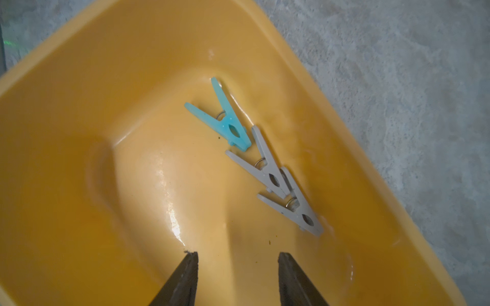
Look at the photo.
Operator: Please state the horizontal and vertical adjustment that aligns the gripper's axis with the teal clothespin near [225, 124].
A) left: 1.1 cm; up: 5.2 cm
B) left: 1.1 cm; down: 5.2 cm
Robot: A
Operator: Point the gripper at the storage box near [79, 132]: going by the camera picture, up or down?
A) down
B) up
Robot: B
Operator: how far do I still have to push forward to be even with the teal clothespin near [225, 124]
A) 6.6 cm
B) 3.9 cm
Robot: A
Operator: For the next grasp on the storage box near [79, 132], shift left or shift right?
A) left
B) right
Robot: A
Operator: Quick check: fingertips to the storage box near [79, 132], along the approach axis, how far?
A) 4.5 cm
B) 9.8 cm
Robot: A
